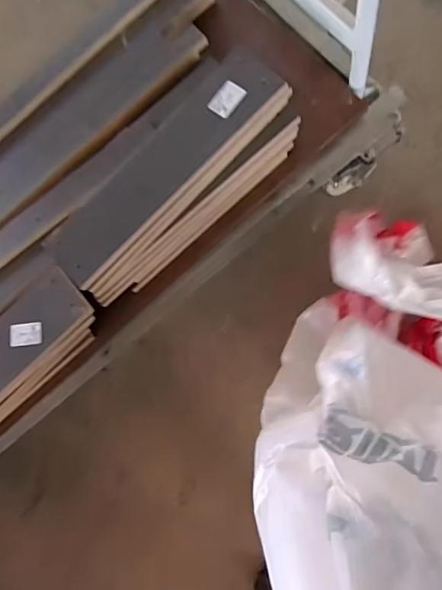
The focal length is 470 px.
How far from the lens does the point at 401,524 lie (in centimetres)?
40.1

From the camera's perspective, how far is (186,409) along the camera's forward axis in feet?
3.811

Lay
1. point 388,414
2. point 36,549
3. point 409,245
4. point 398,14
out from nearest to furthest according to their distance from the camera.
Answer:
point 388,414
point 409,245
point 398,14
point 36,549

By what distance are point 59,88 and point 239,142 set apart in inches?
16.69

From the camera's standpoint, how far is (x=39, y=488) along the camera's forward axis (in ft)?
4.147

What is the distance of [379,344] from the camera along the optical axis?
2.582 ft

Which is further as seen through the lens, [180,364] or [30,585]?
[30,585]

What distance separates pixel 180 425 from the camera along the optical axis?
3.824ft

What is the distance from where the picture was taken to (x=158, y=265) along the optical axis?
898 millimetres

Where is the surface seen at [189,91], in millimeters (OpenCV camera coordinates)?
(-58, -374, 865)

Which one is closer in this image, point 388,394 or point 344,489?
point 344,489

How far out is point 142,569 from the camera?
1197 mm

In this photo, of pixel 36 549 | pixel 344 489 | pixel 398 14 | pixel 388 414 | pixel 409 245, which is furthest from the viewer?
pixel 36 549

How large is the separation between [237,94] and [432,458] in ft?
2.052

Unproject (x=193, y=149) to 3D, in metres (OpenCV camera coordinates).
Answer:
(-0.049, -0.256, 0.833)

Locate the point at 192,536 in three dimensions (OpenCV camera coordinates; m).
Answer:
(-0.070, 0.593, 1.161)

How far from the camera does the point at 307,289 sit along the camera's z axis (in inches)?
47.48

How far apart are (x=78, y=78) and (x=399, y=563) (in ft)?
3.213

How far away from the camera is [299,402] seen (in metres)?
0.924

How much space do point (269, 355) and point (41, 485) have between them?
0.703 meters

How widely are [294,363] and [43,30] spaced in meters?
1.312

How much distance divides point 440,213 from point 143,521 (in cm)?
105.5

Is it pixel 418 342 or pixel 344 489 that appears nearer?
pixel 344 489
